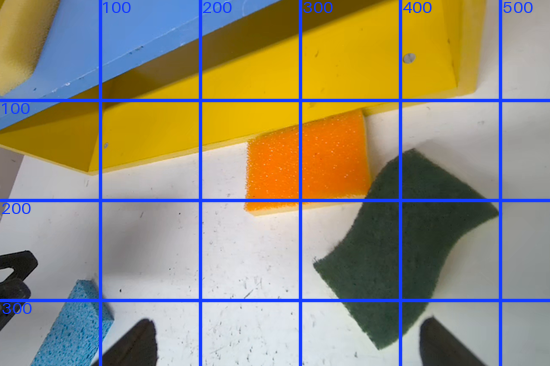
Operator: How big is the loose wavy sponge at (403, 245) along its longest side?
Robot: Looks like 0.11 m.
